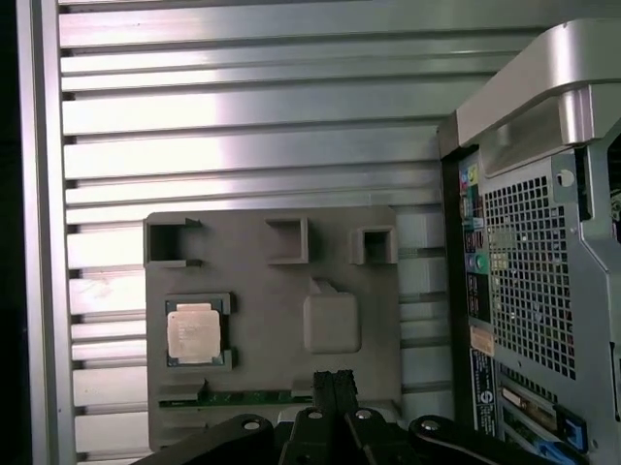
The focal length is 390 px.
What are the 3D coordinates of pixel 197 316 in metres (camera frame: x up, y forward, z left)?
(-0.065, 0.315, 0.092)

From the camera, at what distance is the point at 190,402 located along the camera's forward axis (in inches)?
12.04

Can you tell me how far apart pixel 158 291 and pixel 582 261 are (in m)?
0.303

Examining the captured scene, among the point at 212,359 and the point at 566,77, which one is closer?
the point at 566,77

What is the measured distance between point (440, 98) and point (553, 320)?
0.717 ft

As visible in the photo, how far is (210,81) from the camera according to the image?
34.4 cm

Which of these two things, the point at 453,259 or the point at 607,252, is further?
the point at 453,259

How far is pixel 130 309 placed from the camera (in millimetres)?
335

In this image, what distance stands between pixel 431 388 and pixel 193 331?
0.695ft

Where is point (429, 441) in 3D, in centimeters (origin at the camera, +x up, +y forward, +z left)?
(-5.4, 10.1, -3.2)

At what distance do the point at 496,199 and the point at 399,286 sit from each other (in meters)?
0.113

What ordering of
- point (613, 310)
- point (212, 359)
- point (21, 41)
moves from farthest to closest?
point (21, 41), point (212, 359), point (613, 310)

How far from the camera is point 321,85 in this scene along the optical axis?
0.345 metres

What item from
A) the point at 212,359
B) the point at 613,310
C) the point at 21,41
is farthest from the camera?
the point at 21,41

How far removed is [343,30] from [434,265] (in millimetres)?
228

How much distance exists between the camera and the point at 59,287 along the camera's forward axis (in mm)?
335

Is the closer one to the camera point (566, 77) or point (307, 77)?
point (566, 77)

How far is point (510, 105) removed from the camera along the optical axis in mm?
217

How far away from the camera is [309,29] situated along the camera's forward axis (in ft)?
1.137

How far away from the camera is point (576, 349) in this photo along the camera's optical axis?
0.641 ft

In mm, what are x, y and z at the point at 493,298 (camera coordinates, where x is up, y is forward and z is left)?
(-45, 282, -136)

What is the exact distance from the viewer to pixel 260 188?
1.121 feet

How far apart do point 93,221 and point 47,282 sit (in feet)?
0.220
